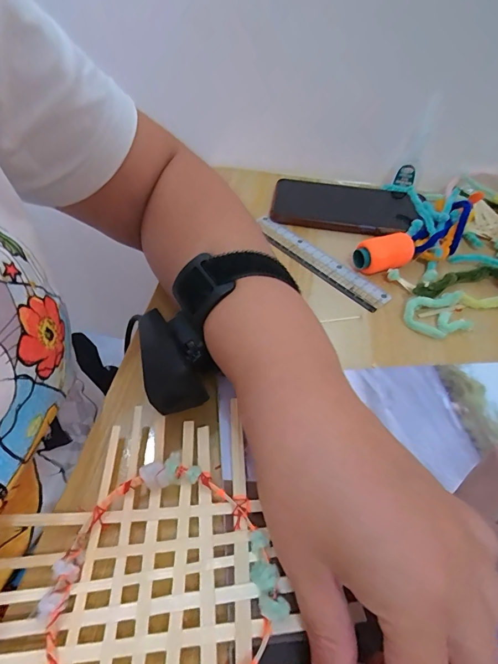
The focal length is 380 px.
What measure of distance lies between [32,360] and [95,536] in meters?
0.095

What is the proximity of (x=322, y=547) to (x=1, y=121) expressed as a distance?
243 millimetres

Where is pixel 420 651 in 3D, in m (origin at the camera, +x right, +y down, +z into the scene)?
(0.056, 0.103, 0.121)

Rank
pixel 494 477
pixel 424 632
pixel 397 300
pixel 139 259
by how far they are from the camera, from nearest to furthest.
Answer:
pixel 424 632 → pixel 494 477 → pixel 397 300 → pixel 139 259

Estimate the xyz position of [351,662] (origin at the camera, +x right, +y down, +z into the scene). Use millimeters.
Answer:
(41, 130, 148)

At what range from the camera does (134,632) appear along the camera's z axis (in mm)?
168

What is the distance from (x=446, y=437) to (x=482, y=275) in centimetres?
17.8

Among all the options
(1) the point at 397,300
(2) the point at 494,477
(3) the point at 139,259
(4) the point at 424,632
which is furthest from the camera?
(3) the point at 139,259

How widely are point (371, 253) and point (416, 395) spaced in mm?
133

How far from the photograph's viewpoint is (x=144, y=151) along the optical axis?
0.263m

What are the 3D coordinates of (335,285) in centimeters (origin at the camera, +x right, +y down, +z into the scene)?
(7.7, -4.2, 33.4)

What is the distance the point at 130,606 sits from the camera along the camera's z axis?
174 millimetres

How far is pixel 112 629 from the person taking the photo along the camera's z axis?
6.63 inches

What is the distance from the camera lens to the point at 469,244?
0.380 m

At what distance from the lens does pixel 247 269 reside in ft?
0.678

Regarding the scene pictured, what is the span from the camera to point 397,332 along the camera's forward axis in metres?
0.302

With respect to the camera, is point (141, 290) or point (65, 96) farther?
point (141, 290)

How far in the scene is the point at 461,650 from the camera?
13.5 cm

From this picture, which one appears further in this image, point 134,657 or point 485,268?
point 485,268

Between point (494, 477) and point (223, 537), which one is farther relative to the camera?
point (494, 477)

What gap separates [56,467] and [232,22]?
45.0 centimetres

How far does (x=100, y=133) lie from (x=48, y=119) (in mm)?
29

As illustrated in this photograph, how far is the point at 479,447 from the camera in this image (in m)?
0.232
